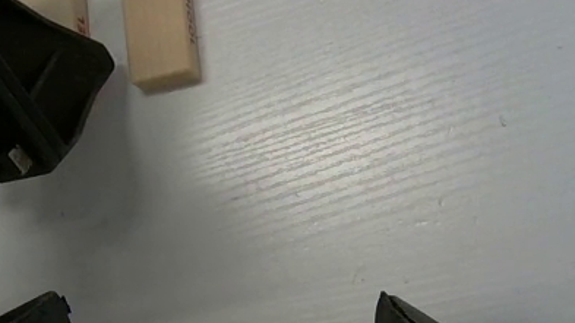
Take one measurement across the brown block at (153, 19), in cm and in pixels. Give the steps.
Real span ≈ 3.2 cm
Edge pixels: (124, 23), (194, 15)
Span in the image = √((194 - 124)² + (23 - 15)²) = 70 px
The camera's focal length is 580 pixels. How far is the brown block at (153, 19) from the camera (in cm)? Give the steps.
Depth = focal length × real span / span in the image = 580 × 3.2 / 70 = 26.5 cm
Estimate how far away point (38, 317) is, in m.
0.13
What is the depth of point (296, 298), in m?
0.26
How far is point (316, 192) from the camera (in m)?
0.25
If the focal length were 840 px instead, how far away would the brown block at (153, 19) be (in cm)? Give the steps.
Depth = focal length × real span / span in the image = 840 × 3.2 / 70 = 38.4 cm
